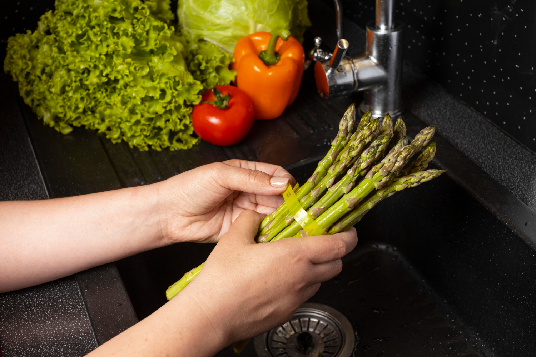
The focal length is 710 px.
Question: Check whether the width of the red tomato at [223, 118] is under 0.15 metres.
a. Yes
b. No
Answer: a. Yes

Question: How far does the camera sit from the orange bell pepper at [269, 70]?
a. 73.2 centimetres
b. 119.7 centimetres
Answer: a. 73.2 centimetres

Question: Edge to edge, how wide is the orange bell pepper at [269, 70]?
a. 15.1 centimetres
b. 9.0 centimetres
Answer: b. 9.0 centimetres

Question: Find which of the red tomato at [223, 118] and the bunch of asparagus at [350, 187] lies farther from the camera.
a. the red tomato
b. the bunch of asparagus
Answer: a. the red tomato

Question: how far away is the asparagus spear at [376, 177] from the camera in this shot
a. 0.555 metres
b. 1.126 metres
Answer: a. 0.555 metres

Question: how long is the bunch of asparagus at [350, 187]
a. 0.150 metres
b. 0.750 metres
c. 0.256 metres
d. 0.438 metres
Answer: c. 0.256 metres

